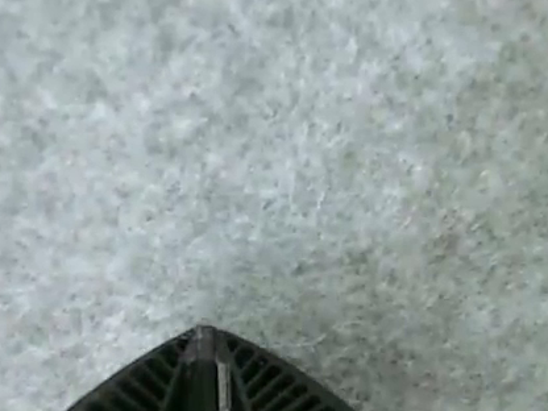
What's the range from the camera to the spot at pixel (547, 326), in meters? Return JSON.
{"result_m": 0.126}
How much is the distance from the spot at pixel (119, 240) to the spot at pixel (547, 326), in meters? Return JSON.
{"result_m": 0.088}
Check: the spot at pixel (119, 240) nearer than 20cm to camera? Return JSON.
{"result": true}
